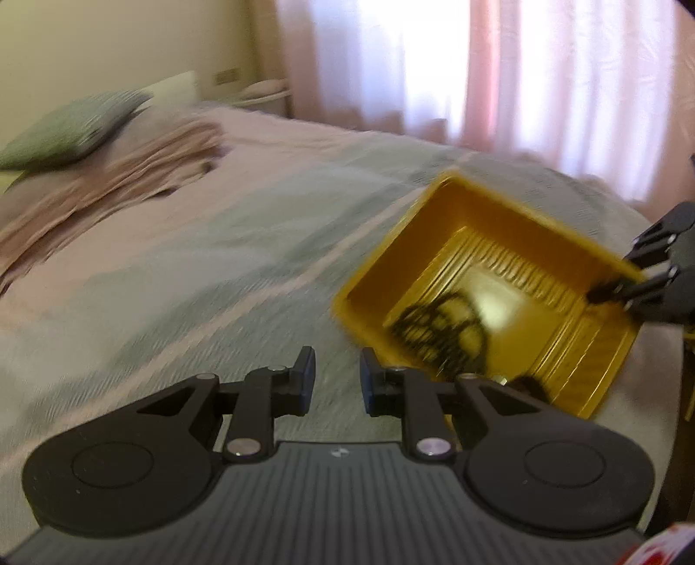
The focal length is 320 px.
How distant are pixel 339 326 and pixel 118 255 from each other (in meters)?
0.437

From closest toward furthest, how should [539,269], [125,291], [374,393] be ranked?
[374,393], [539,269], [125,291]

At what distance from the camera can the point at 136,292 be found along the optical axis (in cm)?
39.8

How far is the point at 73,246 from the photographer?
53.8cm

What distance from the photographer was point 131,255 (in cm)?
48.1

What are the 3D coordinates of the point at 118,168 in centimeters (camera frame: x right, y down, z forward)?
(-52.4, -25.5, 60.3)

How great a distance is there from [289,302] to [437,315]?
16.8 cm

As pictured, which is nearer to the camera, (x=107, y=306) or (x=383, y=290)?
(x=383, y=290)

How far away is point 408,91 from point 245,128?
73.1 cm

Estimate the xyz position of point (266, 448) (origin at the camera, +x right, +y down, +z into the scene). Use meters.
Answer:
(-0.015, 0.036, 0.060)

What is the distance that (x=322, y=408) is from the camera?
10.93 inches

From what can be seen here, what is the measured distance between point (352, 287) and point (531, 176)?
0.476 metres

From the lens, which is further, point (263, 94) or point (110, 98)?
point (263, 94)

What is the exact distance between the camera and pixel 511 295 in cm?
31.2

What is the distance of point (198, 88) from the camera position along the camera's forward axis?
1509mm

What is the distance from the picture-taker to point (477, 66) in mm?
909

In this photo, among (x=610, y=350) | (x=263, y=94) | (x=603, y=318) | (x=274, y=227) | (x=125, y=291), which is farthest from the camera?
(x=263, y=94)

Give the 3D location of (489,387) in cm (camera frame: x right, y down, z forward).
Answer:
(4.3, 3.2, 8.2)

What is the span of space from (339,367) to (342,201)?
0.315 m

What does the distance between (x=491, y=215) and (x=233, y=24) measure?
209.3 cm

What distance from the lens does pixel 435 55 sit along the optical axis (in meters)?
1.034

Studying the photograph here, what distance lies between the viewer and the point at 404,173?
2.004 feet

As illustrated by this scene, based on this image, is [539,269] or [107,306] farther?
[107,306]
